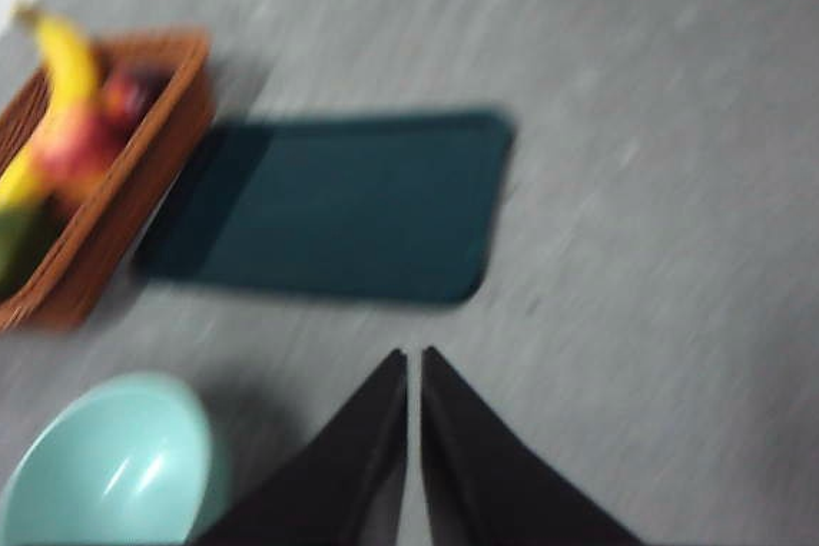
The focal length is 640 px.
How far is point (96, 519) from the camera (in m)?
0.354
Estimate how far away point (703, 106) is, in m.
0.401
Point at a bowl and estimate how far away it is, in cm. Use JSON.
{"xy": [100, 466], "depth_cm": 36.1}
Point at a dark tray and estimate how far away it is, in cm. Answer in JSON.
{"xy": [330, 224], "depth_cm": 44.2}
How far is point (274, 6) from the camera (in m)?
0.647
